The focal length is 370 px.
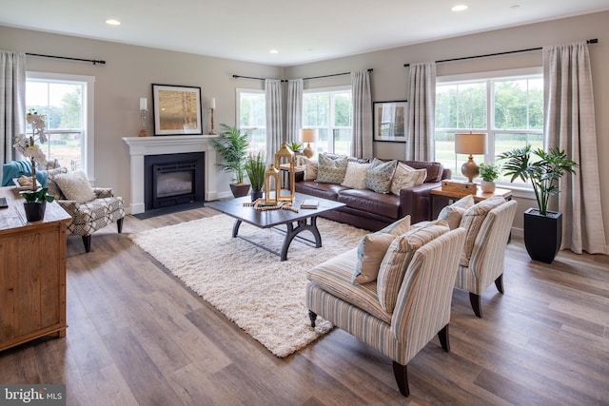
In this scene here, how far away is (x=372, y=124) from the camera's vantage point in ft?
20.6

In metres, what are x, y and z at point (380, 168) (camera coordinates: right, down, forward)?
(1.08, -0.49, 5.37)

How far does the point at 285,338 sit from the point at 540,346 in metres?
1.67

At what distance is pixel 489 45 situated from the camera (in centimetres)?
483

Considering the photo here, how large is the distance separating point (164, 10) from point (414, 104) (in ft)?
11.6

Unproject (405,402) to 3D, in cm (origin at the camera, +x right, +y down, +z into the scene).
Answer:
(53, 104, 195)

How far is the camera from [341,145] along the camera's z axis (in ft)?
23.2

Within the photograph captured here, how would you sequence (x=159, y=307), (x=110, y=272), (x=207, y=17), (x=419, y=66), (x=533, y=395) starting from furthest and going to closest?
(x=419, y=66) > (x=207, y=17) > (x=110, y=272) > (x=159, y=307) > (x=533, y=395)

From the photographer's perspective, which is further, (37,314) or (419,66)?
(419,66)

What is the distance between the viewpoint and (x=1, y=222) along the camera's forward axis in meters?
2.34

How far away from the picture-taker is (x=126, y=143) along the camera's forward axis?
579 centimetres

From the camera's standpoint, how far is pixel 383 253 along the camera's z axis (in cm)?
218

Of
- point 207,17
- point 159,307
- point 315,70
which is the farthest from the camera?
point 315,70

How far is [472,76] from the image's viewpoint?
4.99 m

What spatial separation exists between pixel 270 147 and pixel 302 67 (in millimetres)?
1711

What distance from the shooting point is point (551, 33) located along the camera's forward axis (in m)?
4.33

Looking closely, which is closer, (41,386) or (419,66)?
(41,386)

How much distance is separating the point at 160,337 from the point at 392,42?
5.00 metres

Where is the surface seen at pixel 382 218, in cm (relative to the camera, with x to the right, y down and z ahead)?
(101, 20, 488)

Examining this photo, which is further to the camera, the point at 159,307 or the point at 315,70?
the point at 315,70

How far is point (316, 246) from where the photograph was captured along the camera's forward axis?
434cm

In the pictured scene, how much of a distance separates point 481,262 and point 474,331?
486 mm

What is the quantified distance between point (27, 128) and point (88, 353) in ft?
12.9
